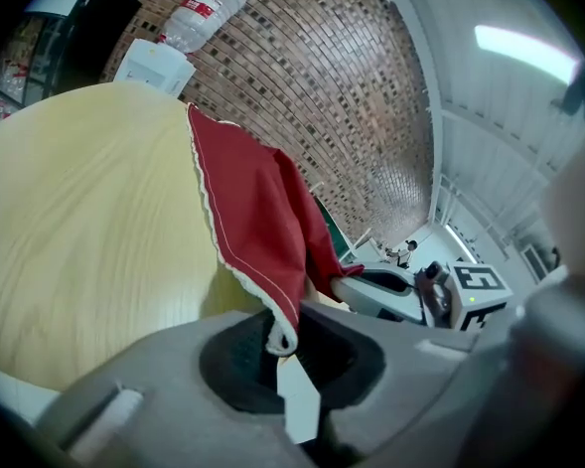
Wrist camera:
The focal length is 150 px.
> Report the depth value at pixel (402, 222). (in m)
I'd estimate 3.03 m.
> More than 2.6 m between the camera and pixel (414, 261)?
yes
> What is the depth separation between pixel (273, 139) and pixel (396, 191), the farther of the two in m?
Depth difference is 1.01 m.
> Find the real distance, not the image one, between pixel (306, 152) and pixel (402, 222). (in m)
3.04 m
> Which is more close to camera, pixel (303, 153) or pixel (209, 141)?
pixel (209, 141)
